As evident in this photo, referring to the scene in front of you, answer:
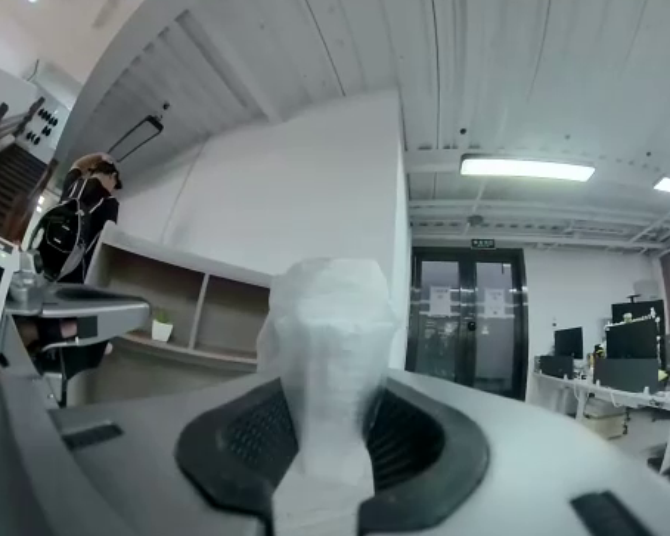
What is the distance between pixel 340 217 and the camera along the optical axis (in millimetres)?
1156

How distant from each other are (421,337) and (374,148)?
9.600 feet

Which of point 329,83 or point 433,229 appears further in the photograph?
point 433,229

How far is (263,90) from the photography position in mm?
1408

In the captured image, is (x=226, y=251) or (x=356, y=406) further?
(x=226, y=251)

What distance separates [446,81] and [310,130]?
1089mm

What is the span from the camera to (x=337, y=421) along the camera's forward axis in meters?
0.09

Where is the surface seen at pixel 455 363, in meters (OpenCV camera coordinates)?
(1.795, 1.452, 2.963)

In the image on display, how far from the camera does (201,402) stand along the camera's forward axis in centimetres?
6.5

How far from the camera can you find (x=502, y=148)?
164.4 cm

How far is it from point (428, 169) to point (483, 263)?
85.22 inches

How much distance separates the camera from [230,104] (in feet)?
5.60

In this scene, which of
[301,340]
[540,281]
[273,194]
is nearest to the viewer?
[301,340]

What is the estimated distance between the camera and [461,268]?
10.947 ft

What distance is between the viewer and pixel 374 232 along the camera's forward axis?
1065 mm

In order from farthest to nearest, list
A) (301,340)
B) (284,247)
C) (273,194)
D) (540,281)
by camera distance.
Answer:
(540,281)
(273,194)
(284,247)
(301,340)

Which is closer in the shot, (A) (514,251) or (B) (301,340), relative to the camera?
(B) (301,340)

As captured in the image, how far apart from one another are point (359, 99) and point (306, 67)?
47.9cm

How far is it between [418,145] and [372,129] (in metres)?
0.86

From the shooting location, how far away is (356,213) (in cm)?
113.4

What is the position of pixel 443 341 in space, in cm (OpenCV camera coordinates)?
(165.0, 113.7, 312.1)

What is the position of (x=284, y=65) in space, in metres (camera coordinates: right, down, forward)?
(-0.394, -1.527, 1.310)

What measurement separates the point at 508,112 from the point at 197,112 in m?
2.88
